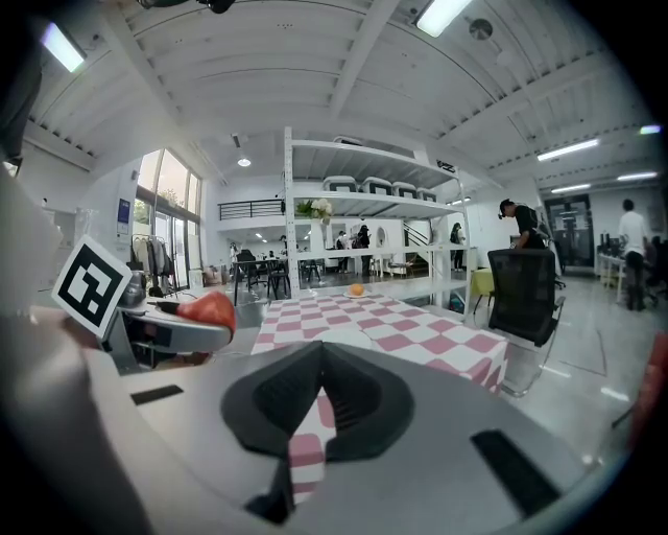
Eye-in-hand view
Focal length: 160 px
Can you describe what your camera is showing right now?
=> My gripper is facing a table with a checked cloth in a large, bright indoor space with white shelving, chairs and several people in the background.
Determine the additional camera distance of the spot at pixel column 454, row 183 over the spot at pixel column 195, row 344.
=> 11.1 ft.
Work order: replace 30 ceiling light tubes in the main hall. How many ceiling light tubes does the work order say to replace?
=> 30 tubes
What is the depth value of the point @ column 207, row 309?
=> 0.5 ft.
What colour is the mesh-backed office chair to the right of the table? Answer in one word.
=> Black
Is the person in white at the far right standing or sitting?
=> Standing up
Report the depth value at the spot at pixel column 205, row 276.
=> 15.4 ft.
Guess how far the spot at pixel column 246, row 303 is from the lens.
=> 8.2 ft.
